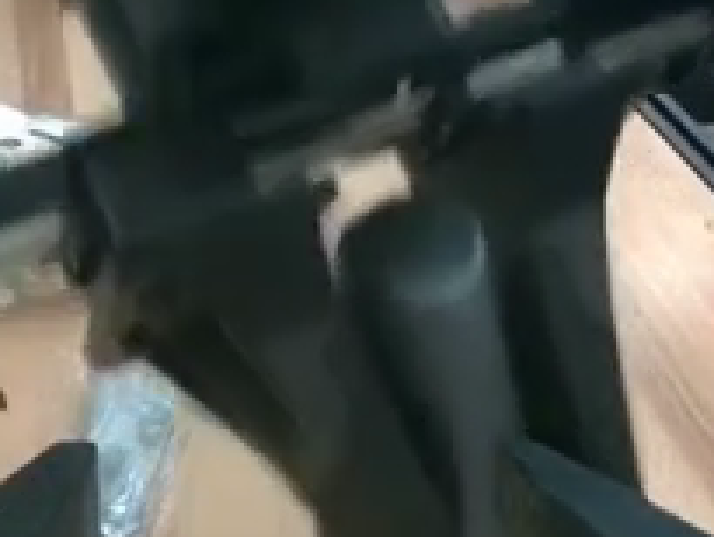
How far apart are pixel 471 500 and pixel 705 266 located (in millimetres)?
246

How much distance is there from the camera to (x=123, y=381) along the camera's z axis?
0.986 ft

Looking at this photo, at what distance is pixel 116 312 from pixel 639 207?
29.4 cm

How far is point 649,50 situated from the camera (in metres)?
0.186

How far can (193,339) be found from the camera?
183mm

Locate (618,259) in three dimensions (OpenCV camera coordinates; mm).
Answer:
(86, -3, 395)

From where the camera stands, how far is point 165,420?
0.296 meters

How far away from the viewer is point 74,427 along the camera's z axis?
0.962ft

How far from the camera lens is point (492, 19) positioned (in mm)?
194

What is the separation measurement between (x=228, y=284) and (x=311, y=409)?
25mm

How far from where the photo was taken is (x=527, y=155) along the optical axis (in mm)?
180

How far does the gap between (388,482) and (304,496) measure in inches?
0.68

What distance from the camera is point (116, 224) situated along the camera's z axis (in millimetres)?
151

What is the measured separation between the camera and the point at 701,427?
1.091 ft

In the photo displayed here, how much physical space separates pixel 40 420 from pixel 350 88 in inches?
6.24

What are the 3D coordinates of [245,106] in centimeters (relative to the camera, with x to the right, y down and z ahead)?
(-1.7, -2.4, 16.8)

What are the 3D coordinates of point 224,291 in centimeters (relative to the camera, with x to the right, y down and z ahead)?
(-1.9, 0.3, 15.9)

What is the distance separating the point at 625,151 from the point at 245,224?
12.80 inches
